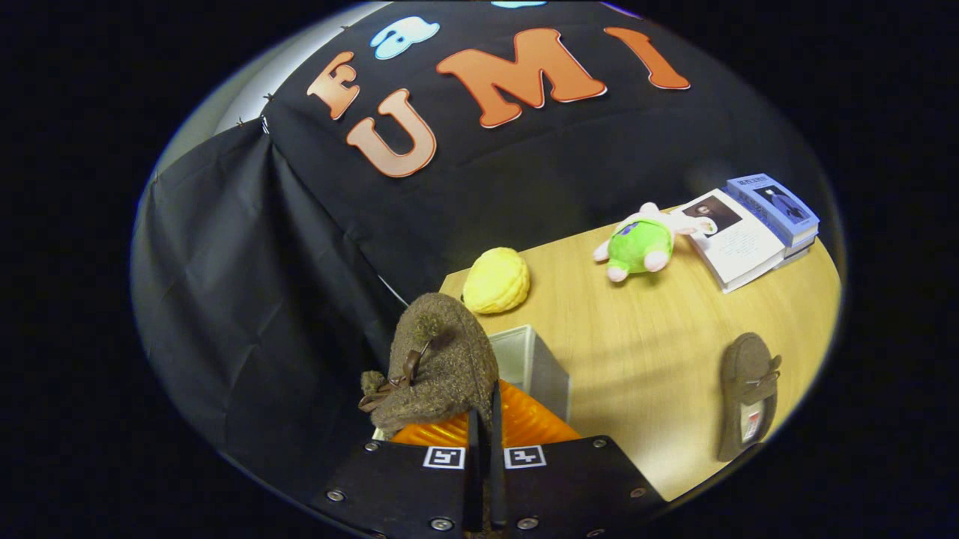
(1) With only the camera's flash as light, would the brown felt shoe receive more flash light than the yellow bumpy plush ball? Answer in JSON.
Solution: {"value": "yes"}
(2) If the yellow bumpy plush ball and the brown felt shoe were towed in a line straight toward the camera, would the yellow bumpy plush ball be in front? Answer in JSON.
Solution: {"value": "no"}
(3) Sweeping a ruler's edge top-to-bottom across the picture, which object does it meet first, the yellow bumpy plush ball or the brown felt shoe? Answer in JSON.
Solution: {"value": "the yellow bumpy plush ball"}
